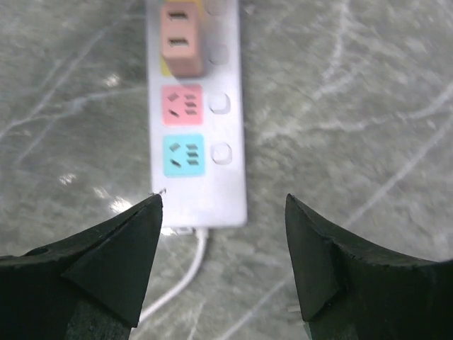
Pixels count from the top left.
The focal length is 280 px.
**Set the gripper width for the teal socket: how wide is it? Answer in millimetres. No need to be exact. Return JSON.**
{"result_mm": 33}

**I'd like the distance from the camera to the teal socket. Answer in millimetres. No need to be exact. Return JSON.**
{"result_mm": 230}

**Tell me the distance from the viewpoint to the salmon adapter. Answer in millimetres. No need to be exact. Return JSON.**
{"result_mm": 187}

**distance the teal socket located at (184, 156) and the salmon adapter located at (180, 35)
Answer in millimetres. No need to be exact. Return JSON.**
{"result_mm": 91}

